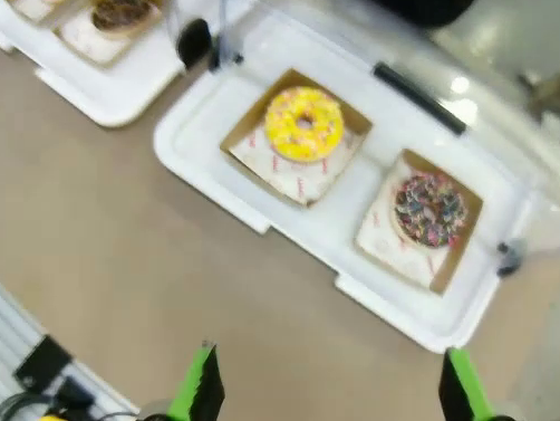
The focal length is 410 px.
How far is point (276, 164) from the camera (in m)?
0.479
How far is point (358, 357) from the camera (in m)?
0.471
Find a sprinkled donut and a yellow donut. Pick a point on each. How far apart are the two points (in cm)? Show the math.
Sprinkled donut: at (428, 209), depth ≈ 46.5 cm
Yellow donut: at (302, 120), depth ≈ 47.2 cm
Offset across the image ≈ 18.5 cm
Depth offset = 47.2 - 46.5 = 0.7 cm
Distance = √(offset across the image² + depth offset²) = √(18.5² + 0.7²) = 18.5 cm
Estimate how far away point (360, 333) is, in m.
0.475
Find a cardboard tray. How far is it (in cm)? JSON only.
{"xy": [144, 26], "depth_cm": 46.5}
